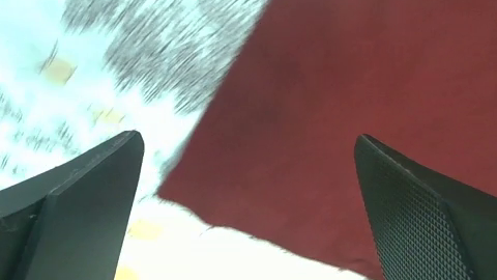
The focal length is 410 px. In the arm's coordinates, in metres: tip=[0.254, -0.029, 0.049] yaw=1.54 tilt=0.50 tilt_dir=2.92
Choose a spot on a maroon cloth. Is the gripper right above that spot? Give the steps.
Maroon cloth: pixel (424, 27)
Where the gripper would land: (238, 105)
Error right in the image ≈ 0.078 m
Error up in the image ≈ 0.035 m
Image right, in the arm's axes = (cos(yaw), sin(yaw)) = (cos(1.54), sin(1.54)) = (0.031, 1.000)
Image up, in the arm's axes = (-sin(yaw), cos(yaw)) = (-1.000, 0.031)
Move = error right * image right + error up * image up = 0.078 * (0.031, 1.000) + 0.035 * (-1.000, 0.031) = (-0.033, 0.079) m
New position = tip + move = (0.254, -0.029) + (-0.033, 0.079) = (0.221, 0.050) m
Length of the move = sqrt((-0.033)^2 + 0.079^2) = 0.086 m
Lined up (within 0.02 m)? 0.086 >= 0.02, so no
